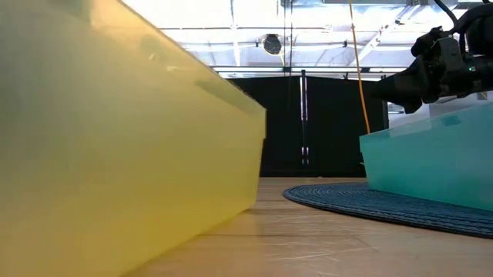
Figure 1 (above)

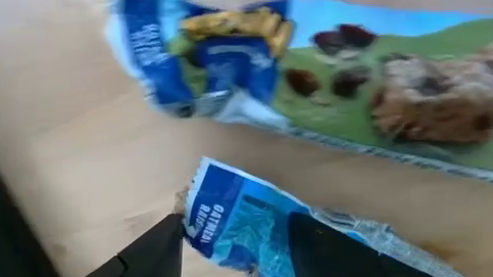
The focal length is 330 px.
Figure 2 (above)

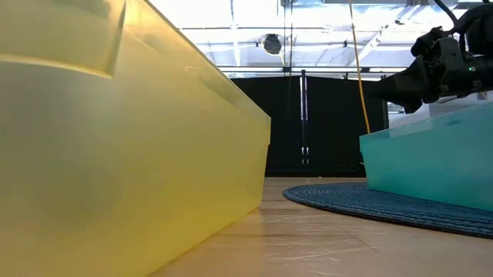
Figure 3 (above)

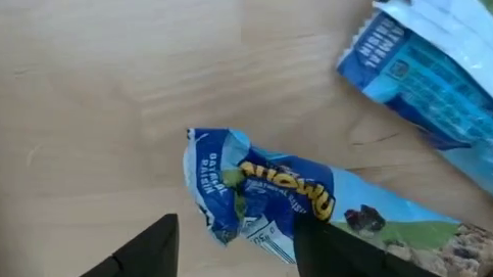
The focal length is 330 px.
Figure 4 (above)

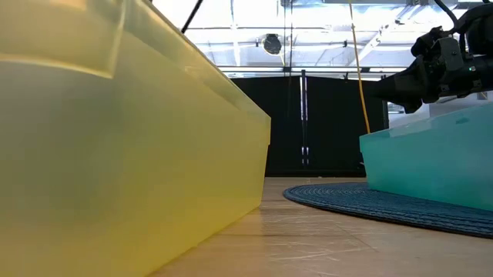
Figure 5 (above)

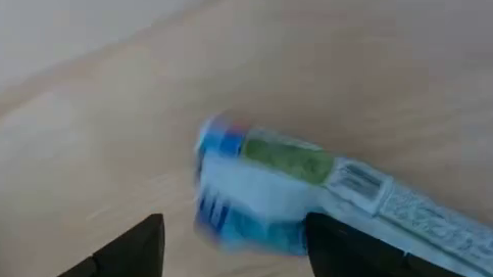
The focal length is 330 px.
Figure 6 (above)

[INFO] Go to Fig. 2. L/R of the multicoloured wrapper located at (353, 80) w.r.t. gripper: Right.
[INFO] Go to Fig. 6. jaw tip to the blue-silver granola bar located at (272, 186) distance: 18 millimetres.
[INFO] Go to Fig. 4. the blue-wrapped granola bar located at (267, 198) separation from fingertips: 16 millimetres.
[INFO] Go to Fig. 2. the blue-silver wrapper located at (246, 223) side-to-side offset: Right 3 millimetres.
